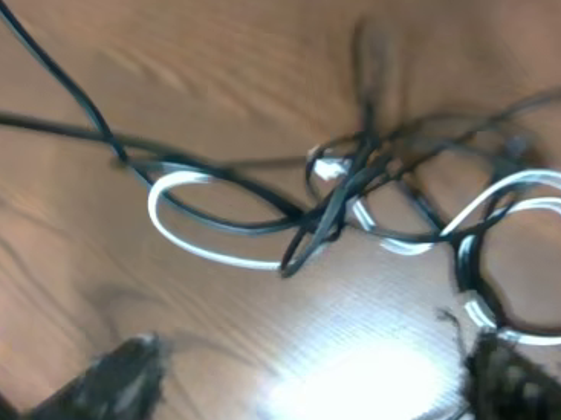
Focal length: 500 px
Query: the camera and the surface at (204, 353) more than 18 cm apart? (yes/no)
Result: Yes.
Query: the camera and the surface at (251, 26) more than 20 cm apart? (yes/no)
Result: Yes.
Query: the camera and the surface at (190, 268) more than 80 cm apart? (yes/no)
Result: No.
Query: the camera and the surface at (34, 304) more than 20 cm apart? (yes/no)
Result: Yes.
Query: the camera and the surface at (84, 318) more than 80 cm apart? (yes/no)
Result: No.
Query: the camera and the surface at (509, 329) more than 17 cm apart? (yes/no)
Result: Yes.
